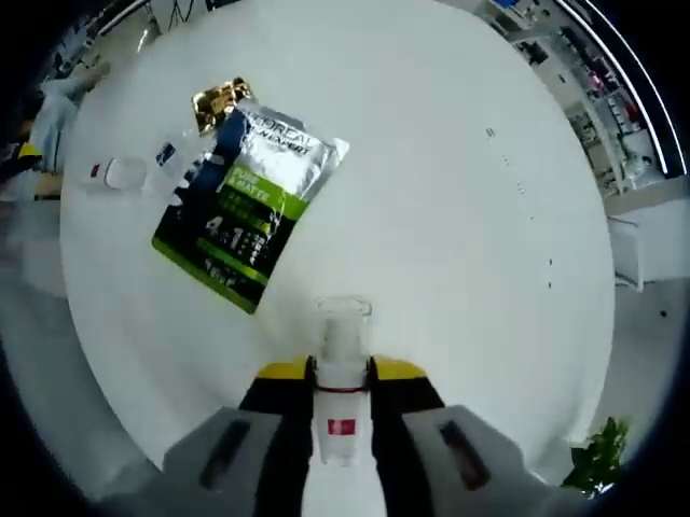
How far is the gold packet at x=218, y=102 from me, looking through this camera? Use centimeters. 16.5 cm
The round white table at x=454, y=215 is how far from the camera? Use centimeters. 19.6 cm
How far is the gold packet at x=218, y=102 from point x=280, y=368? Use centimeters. 24.2 cm
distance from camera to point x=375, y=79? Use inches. 7.7 in
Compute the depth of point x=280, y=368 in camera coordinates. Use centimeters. 9.0 cm
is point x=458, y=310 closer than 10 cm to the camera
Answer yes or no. no
